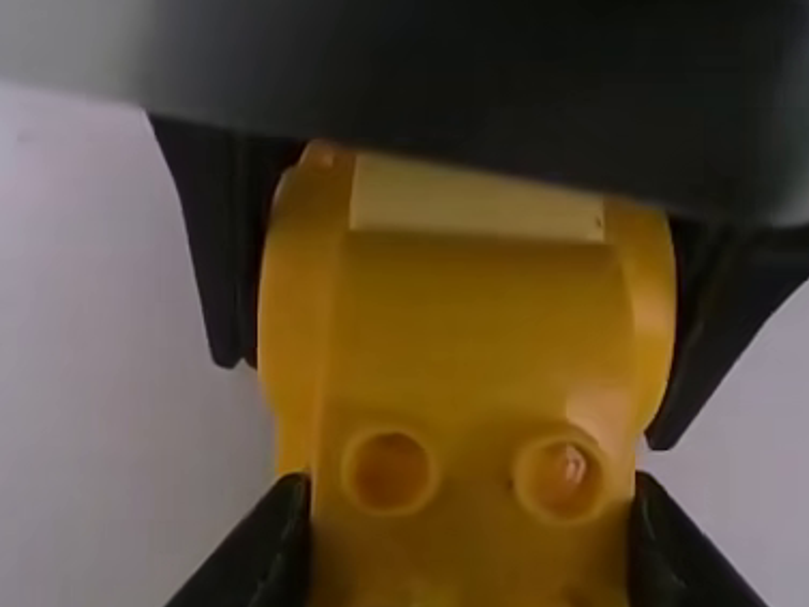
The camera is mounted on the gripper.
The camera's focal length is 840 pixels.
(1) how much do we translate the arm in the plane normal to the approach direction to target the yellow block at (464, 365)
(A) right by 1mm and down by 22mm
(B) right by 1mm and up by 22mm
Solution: B
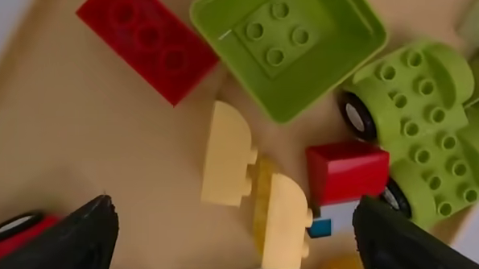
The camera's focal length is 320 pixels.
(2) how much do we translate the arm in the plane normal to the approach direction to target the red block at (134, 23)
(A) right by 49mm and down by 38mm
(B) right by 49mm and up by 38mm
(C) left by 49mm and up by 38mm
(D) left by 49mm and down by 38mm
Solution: C
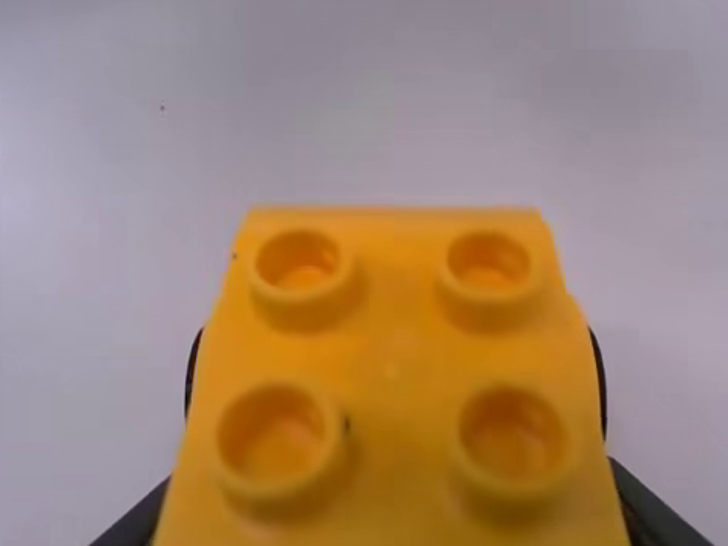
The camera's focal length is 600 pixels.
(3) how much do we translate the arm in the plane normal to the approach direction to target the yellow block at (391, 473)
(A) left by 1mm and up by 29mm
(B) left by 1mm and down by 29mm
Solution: A
